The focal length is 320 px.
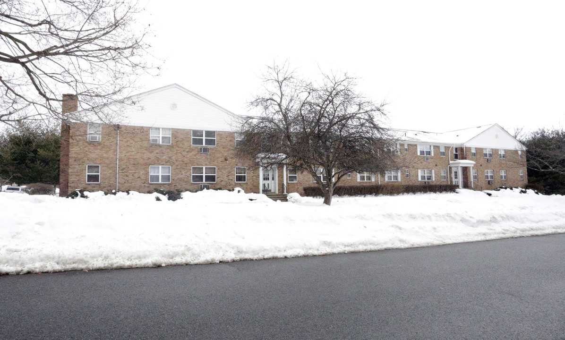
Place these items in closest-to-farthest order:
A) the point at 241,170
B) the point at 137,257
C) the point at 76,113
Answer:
the point at 137,257
the point at 76,113
the point at 241,170

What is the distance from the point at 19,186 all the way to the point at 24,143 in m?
7.76

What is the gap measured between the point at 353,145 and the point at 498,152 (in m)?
33.2

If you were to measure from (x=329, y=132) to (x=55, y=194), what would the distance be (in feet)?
76.3

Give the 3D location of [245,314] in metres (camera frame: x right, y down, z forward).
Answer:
(-0.41, 1.63, 3.64)

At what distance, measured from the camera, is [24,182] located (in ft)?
108

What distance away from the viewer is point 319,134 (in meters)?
13.6

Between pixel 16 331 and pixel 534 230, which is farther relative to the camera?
pixel 534 230

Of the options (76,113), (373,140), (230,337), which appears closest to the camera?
(230,337)

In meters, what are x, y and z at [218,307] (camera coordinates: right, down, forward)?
(-0.75, 1.63, 3.82)

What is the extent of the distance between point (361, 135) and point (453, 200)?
730cm

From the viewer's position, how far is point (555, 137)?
22859mm

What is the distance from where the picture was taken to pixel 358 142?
13531 millimetres

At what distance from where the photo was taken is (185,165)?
2297cm

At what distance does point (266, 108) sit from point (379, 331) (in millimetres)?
12574

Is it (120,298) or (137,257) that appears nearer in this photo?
(120,298)

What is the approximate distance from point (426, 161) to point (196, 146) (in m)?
24.1

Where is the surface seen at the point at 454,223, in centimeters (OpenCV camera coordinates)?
(541, 167, 1012)

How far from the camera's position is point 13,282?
4.63 meters

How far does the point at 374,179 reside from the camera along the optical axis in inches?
1204

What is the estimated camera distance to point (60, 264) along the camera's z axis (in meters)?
5.40

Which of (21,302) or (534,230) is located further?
(534,230)

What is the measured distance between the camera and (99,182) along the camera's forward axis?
2078 cm
